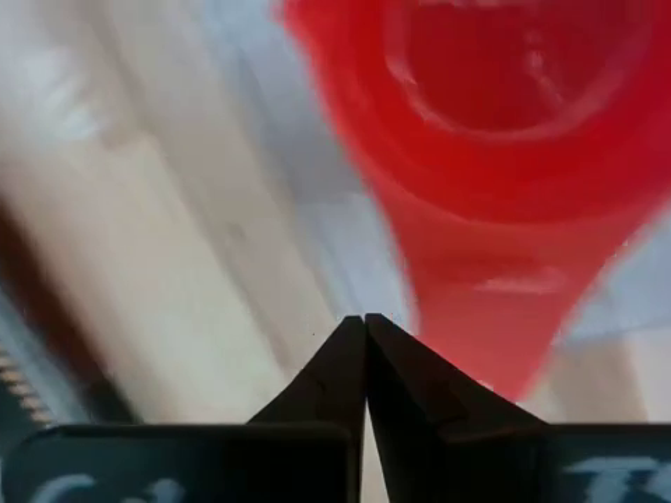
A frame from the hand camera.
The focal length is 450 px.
Find the depth of the spot at pixel (211, 393). I need it in centimetres. Return JSON. -> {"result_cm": 21.5}
Report the depth value at the spot at pixel (401, 134). I need it in centimetres. Return JSON. -> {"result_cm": 14.8}
How far apart, point to point, are the spot at pixel (401, 134) and the spot at pixel (635, 62) (centimetres)? Return JSON. -> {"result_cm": 6.5}
Find the distance between the spot at pixel (578, 268) and the spot at pixel (139, 213). I need it in centimetres. Return JSON. -> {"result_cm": 16.8}
Report the depth value at the spot at pixel (239, 73). I need it in centimetres. Return JSON. -> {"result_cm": 15.5}
